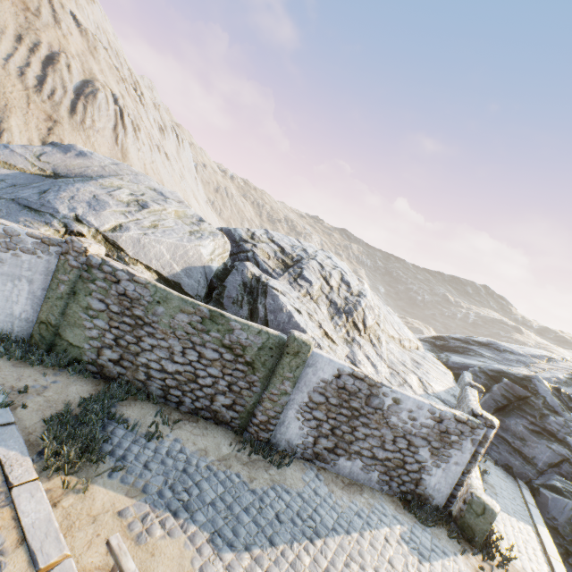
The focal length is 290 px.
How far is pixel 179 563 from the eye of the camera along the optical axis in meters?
4.49

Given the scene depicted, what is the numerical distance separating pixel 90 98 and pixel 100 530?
38.6 m

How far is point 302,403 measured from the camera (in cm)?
794

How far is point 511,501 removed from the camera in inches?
436

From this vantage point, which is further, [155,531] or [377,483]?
[377,483]

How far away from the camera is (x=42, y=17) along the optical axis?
3125 centimetres

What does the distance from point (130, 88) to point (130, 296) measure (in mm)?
49138

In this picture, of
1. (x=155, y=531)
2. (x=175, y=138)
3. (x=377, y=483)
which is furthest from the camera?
(x=175, y=138)

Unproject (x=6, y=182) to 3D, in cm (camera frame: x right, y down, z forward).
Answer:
(-929, -343, 952)

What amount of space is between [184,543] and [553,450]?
16483 millimetres

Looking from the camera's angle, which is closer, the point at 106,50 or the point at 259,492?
the point at 259,492

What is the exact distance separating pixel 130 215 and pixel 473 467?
13.4m

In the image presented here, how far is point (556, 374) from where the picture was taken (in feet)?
62.4

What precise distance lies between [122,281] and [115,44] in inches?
2767

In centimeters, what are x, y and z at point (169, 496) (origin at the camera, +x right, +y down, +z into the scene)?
(-222, 401, 545)

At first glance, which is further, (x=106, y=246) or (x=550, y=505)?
(x=550, y=505)

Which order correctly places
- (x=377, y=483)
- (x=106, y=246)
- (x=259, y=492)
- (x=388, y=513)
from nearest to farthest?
(x=259, y=492) → (x=388, y=513) → (x=377, y=483) → (x=106, y=246)

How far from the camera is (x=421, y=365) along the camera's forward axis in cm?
1603

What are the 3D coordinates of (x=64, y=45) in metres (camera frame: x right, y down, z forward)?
(-24.59, -26.78, 31.80)

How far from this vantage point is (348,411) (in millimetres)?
8000

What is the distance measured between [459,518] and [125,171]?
734 inches

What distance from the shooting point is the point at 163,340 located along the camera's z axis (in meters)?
7.68

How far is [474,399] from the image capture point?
37.7ft
